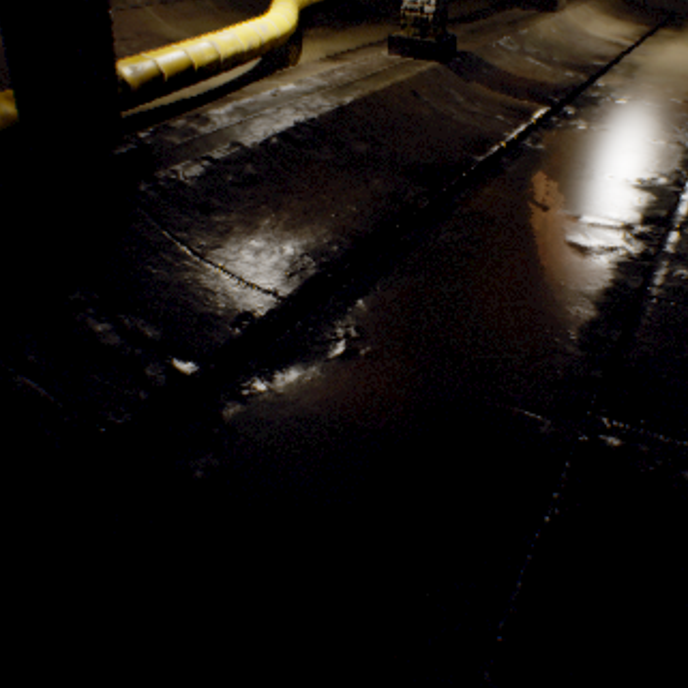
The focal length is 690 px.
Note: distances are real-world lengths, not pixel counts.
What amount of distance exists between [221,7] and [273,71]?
299 centimetres

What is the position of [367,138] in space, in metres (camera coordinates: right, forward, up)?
(0.21, 5.84, 1.84)

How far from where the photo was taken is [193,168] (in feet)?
15.2

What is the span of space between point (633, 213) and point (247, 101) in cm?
347

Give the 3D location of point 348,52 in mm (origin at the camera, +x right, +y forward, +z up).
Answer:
(53, 9332, 4221)

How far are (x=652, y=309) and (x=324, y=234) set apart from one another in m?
2.13

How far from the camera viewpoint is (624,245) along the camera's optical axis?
4924 mm

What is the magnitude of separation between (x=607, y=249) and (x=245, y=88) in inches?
181

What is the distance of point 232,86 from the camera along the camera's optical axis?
299 inches

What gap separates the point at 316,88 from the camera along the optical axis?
639cm

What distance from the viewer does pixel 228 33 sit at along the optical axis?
7.25 metres

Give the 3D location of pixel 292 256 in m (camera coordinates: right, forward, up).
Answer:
(-0.32, 4.35, 0.59)

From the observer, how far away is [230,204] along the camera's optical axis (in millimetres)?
4593

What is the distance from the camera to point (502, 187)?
226 inches

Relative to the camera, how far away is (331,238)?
4.57 meters

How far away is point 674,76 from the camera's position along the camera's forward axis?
9474mm
